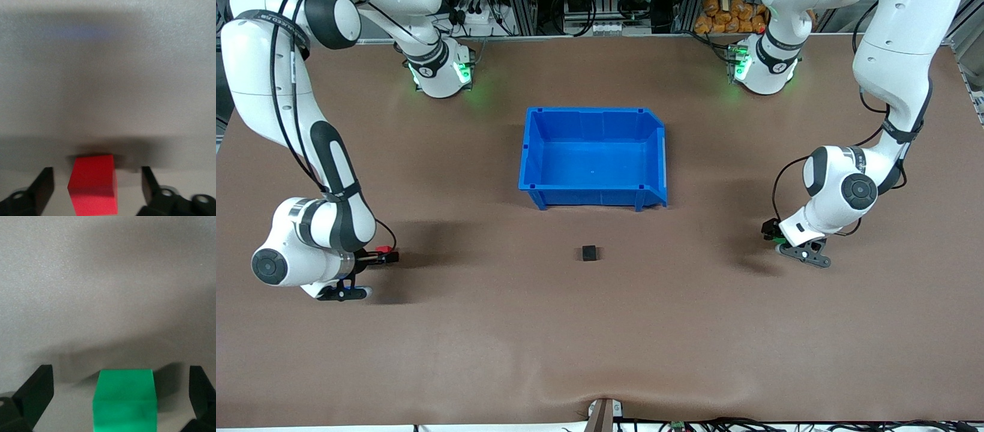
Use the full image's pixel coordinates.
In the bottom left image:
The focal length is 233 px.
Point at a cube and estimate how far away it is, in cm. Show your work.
Location: (124, 400)
Edges: (92, 401), (157, 401)
Size in the image = 157 - 92 = 65 px
Actual size ~ 3.4 cm
Depth = focal length * actual size / size in the image = 233 * 3.4 / 65 = 12.2 cm
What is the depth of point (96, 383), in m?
0.158
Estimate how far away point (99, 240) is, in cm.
14.3
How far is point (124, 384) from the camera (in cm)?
13.9
